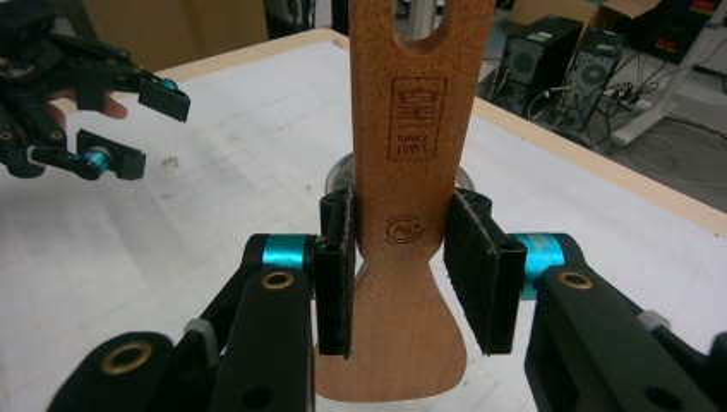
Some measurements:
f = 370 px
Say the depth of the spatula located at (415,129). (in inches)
3.4 inches

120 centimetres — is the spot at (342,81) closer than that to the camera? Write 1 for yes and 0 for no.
1

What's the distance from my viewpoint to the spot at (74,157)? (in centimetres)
22.9 centimetres

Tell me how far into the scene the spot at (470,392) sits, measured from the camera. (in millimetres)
235 millimetres

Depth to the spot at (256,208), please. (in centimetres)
35.0 centimetres

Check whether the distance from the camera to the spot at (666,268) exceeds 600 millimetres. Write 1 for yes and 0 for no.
0

